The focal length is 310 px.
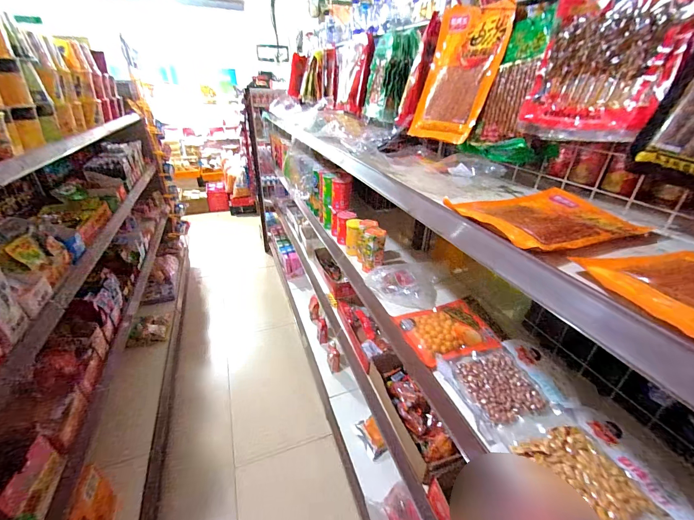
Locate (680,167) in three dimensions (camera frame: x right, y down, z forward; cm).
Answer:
(44.6, -12.4, 41.0)

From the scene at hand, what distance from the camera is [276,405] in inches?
62.39

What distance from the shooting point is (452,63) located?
761mm

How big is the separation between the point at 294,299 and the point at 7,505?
1506mm

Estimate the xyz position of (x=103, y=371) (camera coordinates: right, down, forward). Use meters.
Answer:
(-0.845, 0.387, 1.062)

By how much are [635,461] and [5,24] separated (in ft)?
5.959

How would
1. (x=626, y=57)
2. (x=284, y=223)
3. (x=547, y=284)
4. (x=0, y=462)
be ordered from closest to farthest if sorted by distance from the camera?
(x=547, y=284) → (x=626, y=57) → (x=0, y=462) → (x=284, y=223)

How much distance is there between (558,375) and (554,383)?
0.021m

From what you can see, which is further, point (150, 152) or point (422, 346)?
point (150, 152)

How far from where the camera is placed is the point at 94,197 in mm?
1351

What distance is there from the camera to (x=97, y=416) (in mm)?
959

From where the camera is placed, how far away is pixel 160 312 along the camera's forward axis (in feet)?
6.121

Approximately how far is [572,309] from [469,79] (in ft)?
2.048

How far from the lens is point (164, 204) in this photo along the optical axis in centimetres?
232.0

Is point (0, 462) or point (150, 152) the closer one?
point (0, 462)

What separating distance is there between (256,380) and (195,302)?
31.28 inches

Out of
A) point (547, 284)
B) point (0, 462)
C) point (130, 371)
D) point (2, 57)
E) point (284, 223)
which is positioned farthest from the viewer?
point (284, 223)

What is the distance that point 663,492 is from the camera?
0.459m

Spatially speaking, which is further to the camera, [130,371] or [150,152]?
[150,152]

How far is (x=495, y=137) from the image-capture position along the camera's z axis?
0.686m

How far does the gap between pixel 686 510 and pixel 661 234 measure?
40.9 cm

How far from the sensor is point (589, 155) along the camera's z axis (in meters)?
0.697

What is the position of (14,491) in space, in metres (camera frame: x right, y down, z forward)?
(-0.737, 0.513, 0.679)
